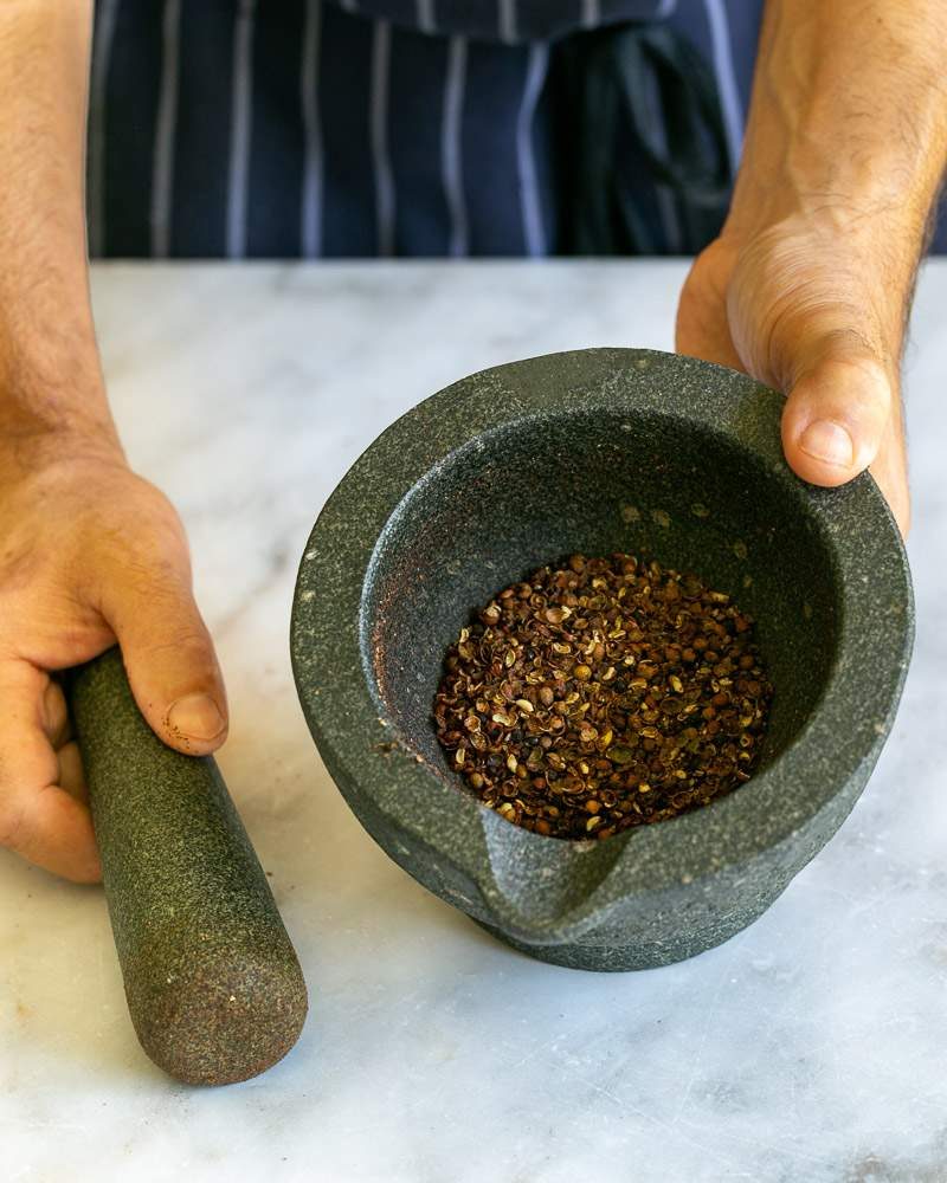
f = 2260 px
(1) How far does the stone pestle at (185, 897) lie from the point of view of this shot? Report lengths in cm. Number only.
Solution: 60.8
(2) How far from the camera would you say the spot at pixel (158, 728) is? Report lengths in cm. Number only.
Solution: 65.7
(3) Distance from the stone pestle at (185, 897) to the spot at pixel (508, 676)? Report lengths in cm. Number only.
Solution: 10.9
(4) Tell me the distance from the camera to the spot at pixel (508, 676). Report lengths in cm. Number only.
Solution: 63.7
(5) Find the distance between the spot at pixel (649, 521) and the camera. Report lengths in cm. Number only.
Solution: 66.1
(6) Camera distance of the spot at pixel (928, 793)? Report lengths in cm. Number only.
Solution: 68.7
